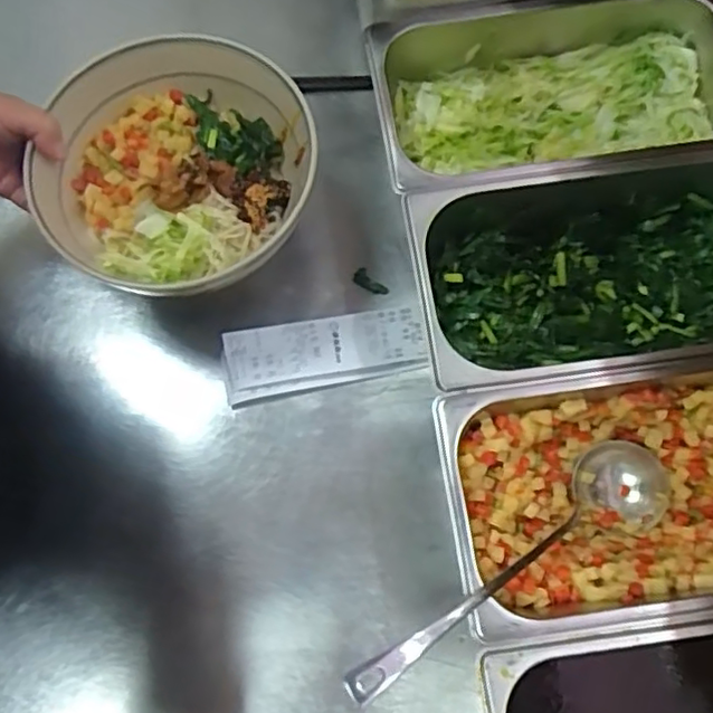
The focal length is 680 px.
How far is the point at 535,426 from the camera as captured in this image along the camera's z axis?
21.32 inches

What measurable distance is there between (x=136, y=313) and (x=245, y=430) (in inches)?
6.09

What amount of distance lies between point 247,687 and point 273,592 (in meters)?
0.074

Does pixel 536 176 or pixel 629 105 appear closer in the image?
pixel 536 176

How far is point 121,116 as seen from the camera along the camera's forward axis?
58.7 cm

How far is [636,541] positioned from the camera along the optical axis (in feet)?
1.779

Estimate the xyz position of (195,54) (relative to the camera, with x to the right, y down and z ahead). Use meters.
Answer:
(-0.135, -0.253, 0.572)

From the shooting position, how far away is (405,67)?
667mm

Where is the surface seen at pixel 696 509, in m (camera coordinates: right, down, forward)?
(0.275, 0.123, 0.551)

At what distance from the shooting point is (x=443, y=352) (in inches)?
20.74

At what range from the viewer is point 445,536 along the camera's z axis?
0.577 m

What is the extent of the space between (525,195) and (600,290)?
0.403ft

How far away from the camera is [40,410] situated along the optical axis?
60.4cm

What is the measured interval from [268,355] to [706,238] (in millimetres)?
407

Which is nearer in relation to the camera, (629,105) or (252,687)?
(252,687)

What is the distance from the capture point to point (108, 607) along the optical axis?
1.852 ft

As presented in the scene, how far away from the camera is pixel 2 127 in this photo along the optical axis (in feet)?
1.726

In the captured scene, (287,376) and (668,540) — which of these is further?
(287,376)

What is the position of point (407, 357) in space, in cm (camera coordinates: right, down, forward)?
(4.6, 0.1, 62.0)

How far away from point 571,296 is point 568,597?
10.13 inches

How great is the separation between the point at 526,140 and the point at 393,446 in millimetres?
319
